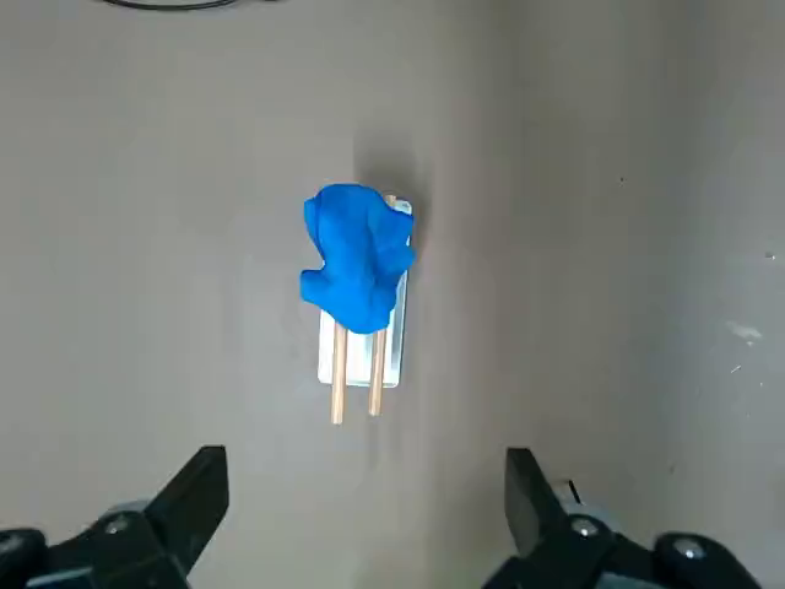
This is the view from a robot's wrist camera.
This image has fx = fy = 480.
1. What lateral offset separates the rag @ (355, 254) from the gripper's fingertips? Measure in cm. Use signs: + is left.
3.2
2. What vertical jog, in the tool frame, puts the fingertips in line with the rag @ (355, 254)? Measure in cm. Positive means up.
5.7
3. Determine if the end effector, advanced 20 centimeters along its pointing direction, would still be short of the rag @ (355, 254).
Yes
